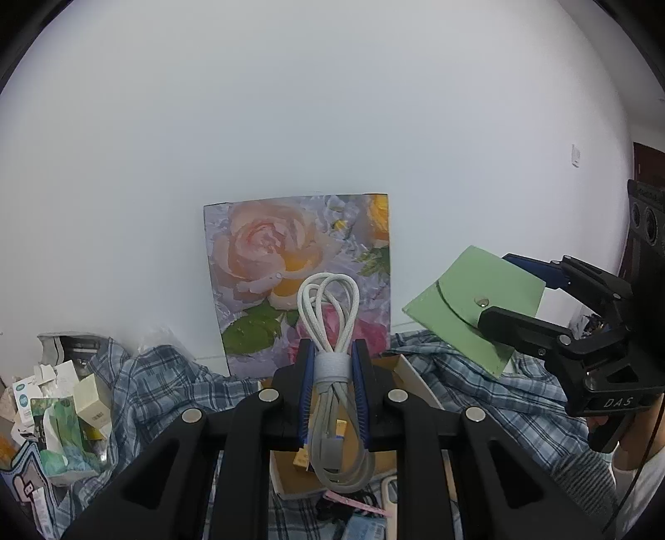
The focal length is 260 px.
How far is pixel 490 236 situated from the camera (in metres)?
0.561

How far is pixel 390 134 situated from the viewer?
15.53 inches

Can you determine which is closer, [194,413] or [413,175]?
[194,413]

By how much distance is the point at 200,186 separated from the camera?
0.342 m

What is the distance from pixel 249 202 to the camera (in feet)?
1.193

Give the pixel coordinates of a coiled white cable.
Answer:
(330, 315)

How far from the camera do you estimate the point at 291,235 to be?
0.389 metres

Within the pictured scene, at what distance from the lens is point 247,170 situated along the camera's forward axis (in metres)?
0.356

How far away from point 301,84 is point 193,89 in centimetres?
17.5

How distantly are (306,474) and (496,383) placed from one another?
13.74 inches

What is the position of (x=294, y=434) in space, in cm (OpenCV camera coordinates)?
(-1.2, 4.7, 6.7)

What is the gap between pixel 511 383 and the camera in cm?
34.3

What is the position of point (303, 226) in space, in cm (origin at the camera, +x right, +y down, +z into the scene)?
(-4.5, -8.3, 39.0)

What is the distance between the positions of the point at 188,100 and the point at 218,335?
0.422 meters

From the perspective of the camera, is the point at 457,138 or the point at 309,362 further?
the point at 457,138

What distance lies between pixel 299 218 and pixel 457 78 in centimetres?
46.9

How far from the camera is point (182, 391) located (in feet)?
1.056

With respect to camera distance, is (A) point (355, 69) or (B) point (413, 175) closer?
(A) point (355, 69)
